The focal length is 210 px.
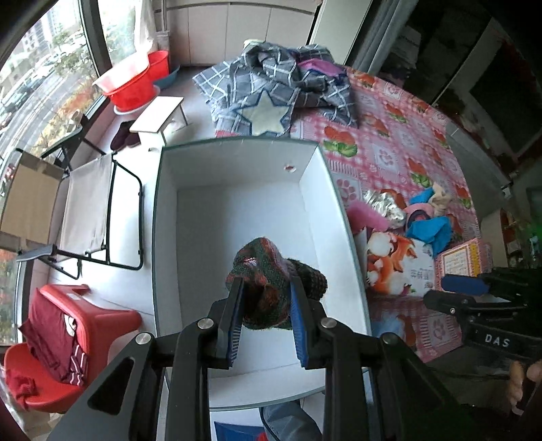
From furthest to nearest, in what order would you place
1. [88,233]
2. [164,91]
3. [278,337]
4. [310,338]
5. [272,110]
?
[164,91] > [88,233] > [272,110] > [278,337] > [310,338]

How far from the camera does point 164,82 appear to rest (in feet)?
3.520

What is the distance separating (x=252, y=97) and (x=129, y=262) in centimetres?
78.6

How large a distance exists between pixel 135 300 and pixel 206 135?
34.78 inches

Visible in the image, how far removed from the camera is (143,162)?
2.981 feet

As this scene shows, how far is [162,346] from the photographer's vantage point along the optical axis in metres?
0.066

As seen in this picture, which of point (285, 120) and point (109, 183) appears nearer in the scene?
point (285, 120)

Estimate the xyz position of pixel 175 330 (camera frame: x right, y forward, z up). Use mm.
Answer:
(-95, 187, -104)

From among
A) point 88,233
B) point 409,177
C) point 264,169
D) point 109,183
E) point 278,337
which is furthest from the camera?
point 109,183

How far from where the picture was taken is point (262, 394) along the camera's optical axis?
157mm

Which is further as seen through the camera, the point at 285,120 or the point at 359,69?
the point at 359,69

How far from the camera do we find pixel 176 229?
0.899 ft

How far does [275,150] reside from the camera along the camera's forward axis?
0.261 meters

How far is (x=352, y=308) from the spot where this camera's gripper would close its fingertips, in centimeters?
13.1

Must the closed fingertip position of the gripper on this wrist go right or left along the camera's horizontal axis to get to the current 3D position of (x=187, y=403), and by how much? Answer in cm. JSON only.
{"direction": "left", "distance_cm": 2.1}

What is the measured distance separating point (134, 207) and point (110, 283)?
36.1 cm

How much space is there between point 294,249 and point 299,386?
0.603ft

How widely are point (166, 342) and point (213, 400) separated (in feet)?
0.457

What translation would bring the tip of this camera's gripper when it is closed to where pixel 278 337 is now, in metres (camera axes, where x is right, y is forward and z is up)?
(0.017, 0.118, -0.104)

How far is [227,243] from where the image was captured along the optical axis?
11.08 inches

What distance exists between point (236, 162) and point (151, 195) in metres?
0.771

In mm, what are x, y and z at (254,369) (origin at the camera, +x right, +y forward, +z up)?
(-15, 227, -178)

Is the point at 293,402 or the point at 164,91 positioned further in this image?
the point at 164,91

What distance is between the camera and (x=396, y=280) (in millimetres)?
235

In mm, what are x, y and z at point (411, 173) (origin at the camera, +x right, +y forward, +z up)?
(358, 406, 141)

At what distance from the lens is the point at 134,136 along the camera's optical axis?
0.904 m

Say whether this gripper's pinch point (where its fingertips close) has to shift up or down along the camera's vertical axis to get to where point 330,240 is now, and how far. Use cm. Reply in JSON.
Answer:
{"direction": "up", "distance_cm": 2.4}
